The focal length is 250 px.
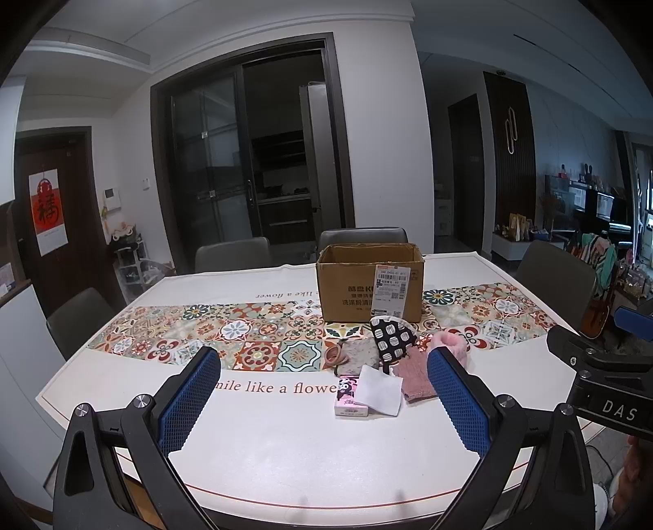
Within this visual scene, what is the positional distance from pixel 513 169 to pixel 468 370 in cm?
280.4

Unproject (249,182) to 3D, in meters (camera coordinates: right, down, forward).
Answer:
(-0.544, -0.700, 1.694)

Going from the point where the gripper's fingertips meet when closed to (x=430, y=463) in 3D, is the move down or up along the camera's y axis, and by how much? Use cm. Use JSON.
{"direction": "down", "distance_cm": 21.1}

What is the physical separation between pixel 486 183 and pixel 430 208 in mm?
1492

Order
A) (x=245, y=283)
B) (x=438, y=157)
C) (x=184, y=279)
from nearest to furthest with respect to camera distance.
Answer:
(x=245, y=283)
(x=184, y=279)
(x=438, y=157)

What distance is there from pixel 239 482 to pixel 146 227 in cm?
221.4

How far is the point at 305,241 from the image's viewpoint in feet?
11.89

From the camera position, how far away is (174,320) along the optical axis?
2.159 feet

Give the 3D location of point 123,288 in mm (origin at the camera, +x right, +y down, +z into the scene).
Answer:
(-1810, 96, 1744)

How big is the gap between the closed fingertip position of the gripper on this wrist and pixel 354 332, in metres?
0.43

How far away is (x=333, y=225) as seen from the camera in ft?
6.12

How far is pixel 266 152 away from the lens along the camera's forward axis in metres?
3.39

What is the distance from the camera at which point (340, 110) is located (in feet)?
4.55

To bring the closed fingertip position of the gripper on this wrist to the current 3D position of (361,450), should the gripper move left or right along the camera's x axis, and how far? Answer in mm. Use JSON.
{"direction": "right", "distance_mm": 52}

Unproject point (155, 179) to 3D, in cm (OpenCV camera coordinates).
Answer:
(-137.0, -79.5, 160.0)

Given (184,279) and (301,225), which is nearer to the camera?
(184,279)

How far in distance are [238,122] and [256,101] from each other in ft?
6.78

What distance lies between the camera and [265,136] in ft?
10.70

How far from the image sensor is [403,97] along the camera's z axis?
4.279 feet

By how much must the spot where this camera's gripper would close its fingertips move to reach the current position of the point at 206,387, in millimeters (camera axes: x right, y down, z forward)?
(-51, 13, -37)

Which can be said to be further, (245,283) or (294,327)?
(245,283)

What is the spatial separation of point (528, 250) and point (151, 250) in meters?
2.55

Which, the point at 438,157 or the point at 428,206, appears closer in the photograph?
the point at 428,206

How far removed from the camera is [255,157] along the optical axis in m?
3.44

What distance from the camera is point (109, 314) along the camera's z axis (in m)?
0.79

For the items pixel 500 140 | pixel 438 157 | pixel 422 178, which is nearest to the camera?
pixel 422 178

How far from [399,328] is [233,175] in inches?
68.21
